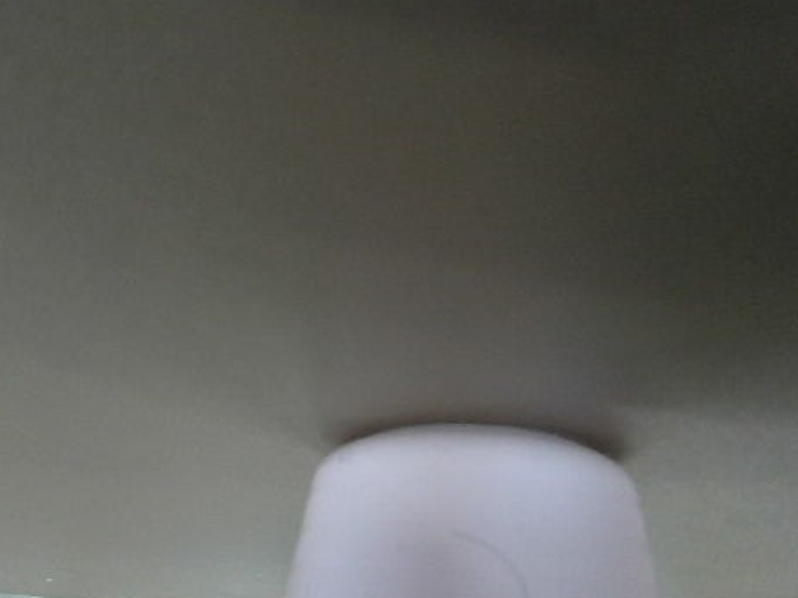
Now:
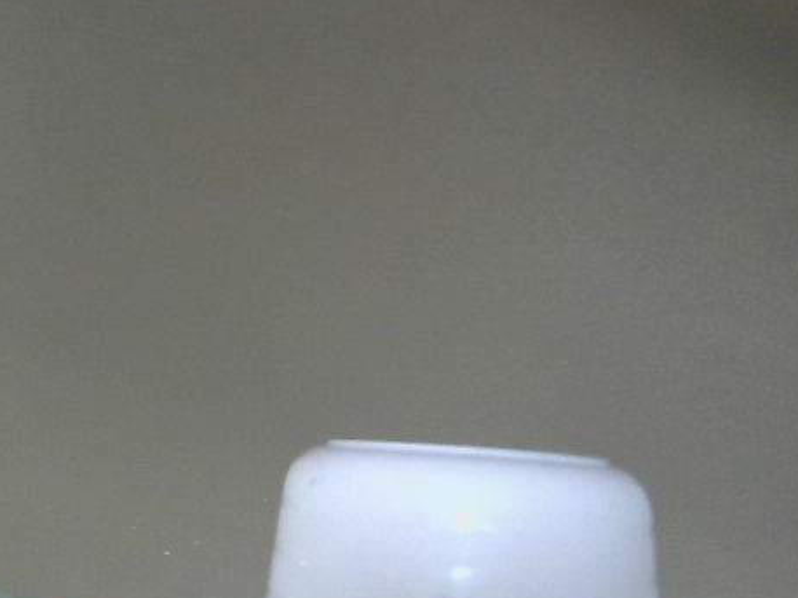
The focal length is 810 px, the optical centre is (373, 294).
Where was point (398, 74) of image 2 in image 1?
out of view
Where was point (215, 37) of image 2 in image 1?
out of view
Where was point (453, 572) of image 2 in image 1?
moved
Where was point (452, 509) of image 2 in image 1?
moved
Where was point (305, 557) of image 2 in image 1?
moved
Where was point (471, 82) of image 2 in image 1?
out of view
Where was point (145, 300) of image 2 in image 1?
out of view
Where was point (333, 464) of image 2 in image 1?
moved
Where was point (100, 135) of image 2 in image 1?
out of view
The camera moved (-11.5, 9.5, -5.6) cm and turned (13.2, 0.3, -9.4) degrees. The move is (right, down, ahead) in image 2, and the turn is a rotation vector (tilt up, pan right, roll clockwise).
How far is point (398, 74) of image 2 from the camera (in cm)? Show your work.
Same point in image 1: out of view, so can't triangulate
Depth ~ 20.2 cm
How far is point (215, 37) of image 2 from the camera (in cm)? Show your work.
Same point in image 1: out of view, so can't triangulate
Depth ~ 20.5 cm
